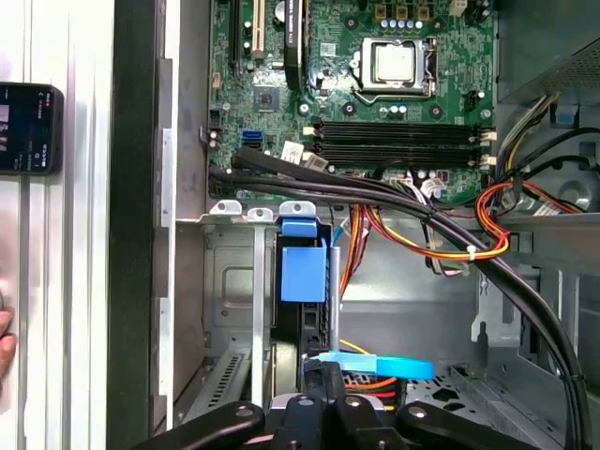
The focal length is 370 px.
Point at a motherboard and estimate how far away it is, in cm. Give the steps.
Pixel: (336, 86)
Edge pixels: (211, 101), (493, 101)
Size in pixels = 493 - 211 = 282 px
Real size ~ 24.5 cm
Distance = focal length * real size / size in pixels = 370 * 24.5 / 282 = 32.1 cm
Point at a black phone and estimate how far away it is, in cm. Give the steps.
Pixel: (30, 107)
Edge pixels: (31, 83), (31, 174)
Size in pixels = 174 - 83 = 91 px
Real size ~ 7.9 cm
Distance = focal length * real size / size in pixels = 370 * 7.9 / 91 = 32.1 cm
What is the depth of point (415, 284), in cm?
33.6
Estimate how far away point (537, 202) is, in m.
0.299
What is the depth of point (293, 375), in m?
0.181
